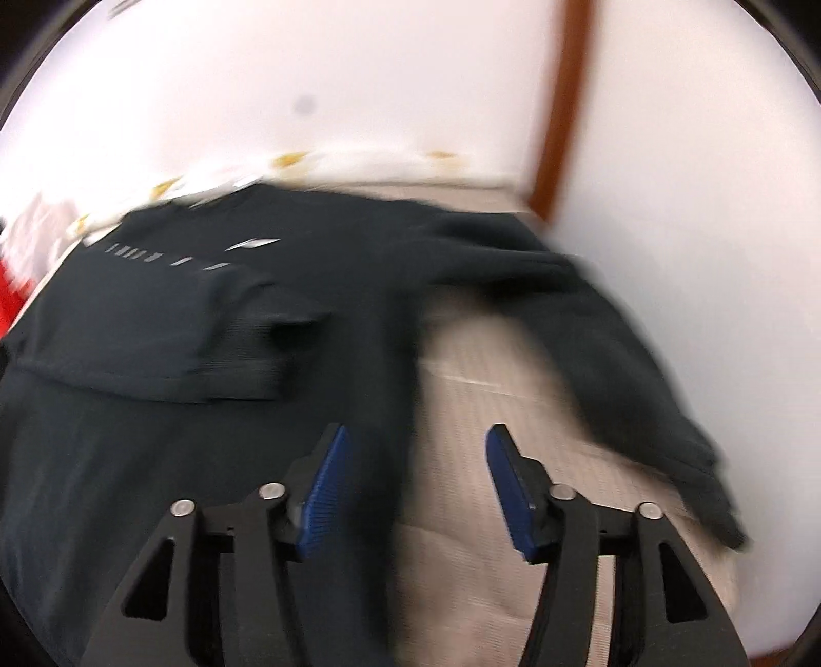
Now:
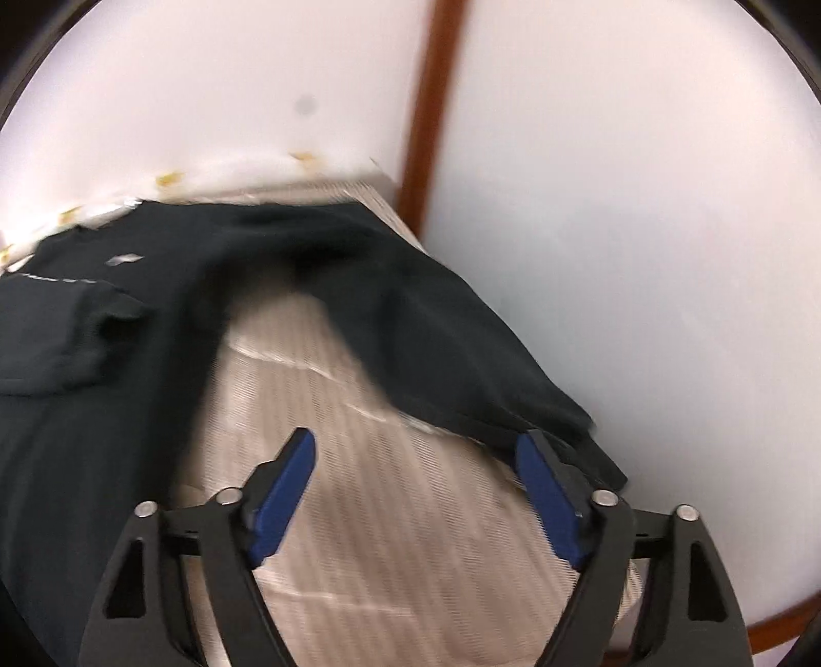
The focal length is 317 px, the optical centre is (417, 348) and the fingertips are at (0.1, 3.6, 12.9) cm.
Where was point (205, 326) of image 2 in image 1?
[405, 342]
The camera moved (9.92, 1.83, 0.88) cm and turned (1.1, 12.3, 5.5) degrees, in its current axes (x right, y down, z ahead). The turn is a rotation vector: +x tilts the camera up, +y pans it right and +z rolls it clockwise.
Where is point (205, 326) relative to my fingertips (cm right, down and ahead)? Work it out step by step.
Same point in image 1: (405, 342)
Lens distortion: too large to triangulate
Depth by eye ≈ 18.9 cm
Right of the camera ≈ -15.1 cm
Down from the camera ≈ -1.6 cm
From the fingertips = (right, down, depth) - fingertips = (-15.1, -1.6, 18.9) - (0.1, 3.6, 12.9) = (-15.2, -5.2, 6.0) cm
If I closed now, would that point be between the fingertips? no
